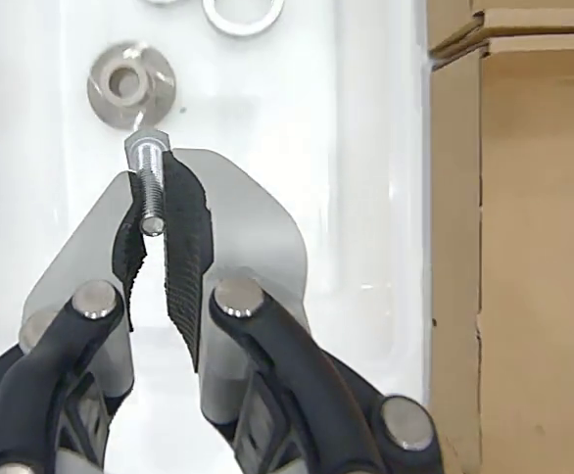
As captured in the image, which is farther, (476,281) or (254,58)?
(254,58)

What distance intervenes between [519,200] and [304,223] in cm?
13.1

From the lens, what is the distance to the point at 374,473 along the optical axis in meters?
0.068

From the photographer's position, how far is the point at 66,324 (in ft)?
0.259

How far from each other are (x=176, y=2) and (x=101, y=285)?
249 millimetres

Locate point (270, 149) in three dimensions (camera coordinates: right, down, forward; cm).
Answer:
(-1.4, -5.5, 29.4)

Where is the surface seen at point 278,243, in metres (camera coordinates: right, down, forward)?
(-0.003, 0.001, 0.102)

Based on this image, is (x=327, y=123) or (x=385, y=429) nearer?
(x=385, y=429)

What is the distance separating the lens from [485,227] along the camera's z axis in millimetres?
308

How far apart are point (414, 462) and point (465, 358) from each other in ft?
0.677

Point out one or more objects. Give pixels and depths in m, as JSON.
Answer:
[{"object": "small metal bolt", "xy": [148, 173], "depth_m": 0.124}]

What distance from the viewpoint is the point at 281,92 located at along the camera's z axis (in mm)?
289

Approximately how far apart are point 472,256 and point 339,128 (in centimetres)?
10.6

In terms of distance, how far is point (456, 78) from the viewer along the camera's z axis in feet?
0.835

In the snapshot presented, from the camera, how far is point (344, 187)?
30.1cm

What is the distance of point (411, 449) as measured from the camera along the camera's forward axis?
3.00 inches

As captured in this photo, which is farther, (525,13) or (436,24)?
(436,24)

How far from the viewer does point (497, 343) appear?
31.9 centimetres
